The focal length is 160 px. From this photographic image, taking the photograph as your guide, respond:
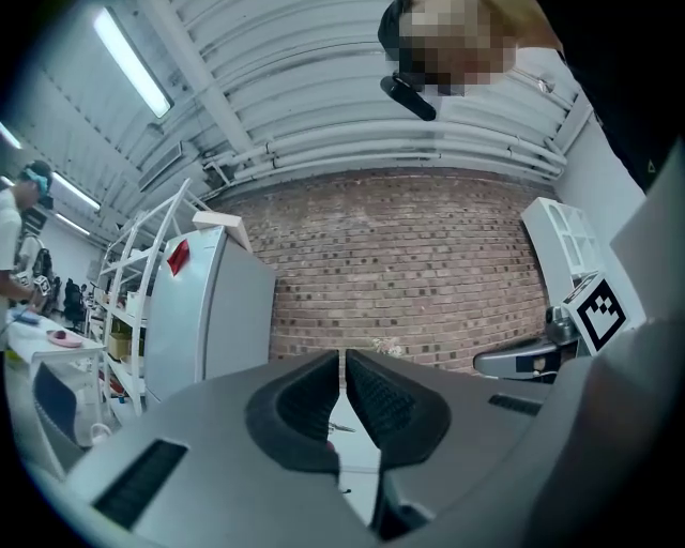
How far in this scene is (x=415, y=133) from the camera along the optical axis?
118.8 centimetres

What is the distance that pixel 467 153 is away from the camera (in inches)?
47.99

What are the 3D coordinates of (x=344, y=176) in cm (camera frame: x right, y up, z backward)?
(2.3, 97.1, -149.6)

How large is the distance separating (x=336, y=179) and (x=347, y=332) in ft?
4.62

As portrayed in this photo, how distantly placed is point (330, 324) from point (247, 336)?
0.51 metres

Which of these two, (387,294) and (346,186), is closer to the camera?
(387,294)

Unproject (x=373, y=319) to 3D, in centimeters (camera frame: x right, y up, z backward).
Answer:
(20.2, -30.7, -101.5)

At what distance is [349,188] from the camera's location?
142.1 centimetres

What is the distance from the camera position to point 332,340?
3.293 ft

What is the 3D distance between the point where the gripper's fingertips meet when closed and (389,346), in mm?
803

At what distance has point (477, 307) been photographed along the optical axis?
3.040 feet

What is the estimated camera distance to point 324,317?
106.2 centimetres

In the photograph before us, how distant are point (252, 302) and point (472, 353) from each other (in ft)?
4.68

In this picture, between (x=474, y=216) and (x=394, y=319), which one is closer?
(x=394, y=319)

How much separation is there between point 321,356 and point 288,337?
1.09 m

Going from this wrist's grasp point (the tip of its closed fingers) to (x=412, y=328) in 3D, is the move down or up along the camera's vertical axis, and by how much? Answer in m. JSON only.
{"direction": "down", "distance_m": 0.307}

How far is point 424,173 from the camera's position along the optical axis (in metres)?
1.38

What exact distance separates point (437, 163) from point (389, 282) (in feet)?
4.73

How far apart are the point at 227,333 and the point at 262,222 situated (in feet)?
3.69

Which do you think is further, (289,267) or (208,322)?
(289,267)

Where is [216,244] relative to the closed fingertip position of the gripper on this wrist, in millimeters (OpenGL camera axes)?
(-555, 174, -492)

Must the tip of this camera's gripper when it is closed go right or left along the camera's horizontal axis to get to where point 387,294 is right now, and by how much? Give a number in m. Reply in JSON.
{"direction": "right", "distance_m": 0.301}

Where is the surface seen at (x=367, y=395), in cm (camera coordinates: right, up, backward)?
(1.5, -7.2, -8.0)

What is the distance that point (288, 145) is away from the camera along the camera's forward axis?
1186 mm

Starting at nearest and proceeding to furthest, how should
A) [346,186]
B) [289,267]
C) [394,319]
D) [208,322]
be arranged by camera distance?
[208,322]
[394,319]
[289,267]
[346,186]

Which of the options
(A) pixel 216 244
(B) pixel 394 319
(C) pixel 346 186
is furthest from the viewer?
(C) pixel 346 186

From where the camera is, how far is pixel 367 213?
50.92 inches
